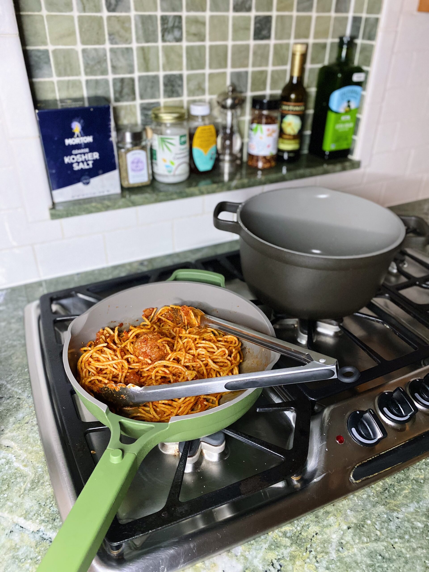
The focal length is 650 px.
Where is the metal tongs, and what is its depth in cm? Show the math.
Position in the image: (241, 380)
Edge pixels: (101, 392), (356, 369)
Span in the image = √((356 - 101)² + (392 - 369)²) = 256 px
Real span ≈ 32.5 cm
Distance from the camera = focal length · real span / span in the image = 650 · 32.5 / 256 = 82.5 cm
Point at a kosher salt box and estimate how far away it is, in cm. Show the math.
Position in the image: (78, 147)
Edge pixels: (68, 99), (89, 195)
Span in the image = √((89 - 68)² + (195 - 99)²) = 98 px
Real span ≈ 16.7 cm
Distance from the camera = focal length · real span / span in the image = 650 · 16.7 / 98 = 110.8 cm
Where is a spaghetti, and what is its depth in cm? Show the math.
Position in the image: (160, 360)
Edge pixels: (78, 366), (241, 353)
Span in the image = √((241 - 78)² + (366 - 353)²) = 164 px
Real span ≈ 23.3 cm
Distance from the camera = focal length · real span / span in the image = 650 · 23.3 / 164 = 92.3 cm
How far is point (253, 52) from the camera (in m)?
1.240
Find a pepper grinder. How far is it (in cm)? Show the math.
Position in the image: (229, 128)
Edge pixels: (229, 169), (232, 83)
Span in the image = √((232 - 229)² + (169 - 83)²) = 86 px
Real span ≈ 16.9 cm
Distance from the camera = focal length · real span / span in the image = 650 · 16.9 / 86 = 127.7 cm
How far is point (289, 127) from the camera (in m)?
1.289
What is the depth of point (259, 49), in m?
1.244
